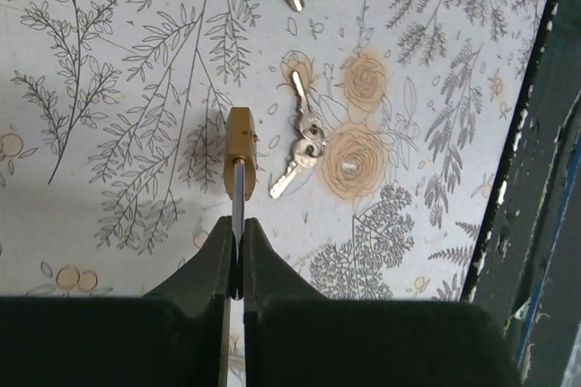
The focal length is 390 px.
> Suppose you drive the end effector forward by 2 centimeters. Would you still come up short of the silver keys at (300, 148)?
Yes
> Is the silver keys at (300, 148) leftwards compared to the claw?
No
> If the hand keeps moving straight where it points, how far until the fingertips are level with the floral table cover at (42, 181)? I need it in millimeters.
14 millimeters
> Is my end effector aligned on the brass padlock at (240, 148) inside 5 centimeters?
Yes
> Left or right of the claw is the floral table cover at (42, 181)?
Left
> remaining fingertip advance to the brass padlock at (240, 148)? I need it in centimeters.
1.8 centimeters
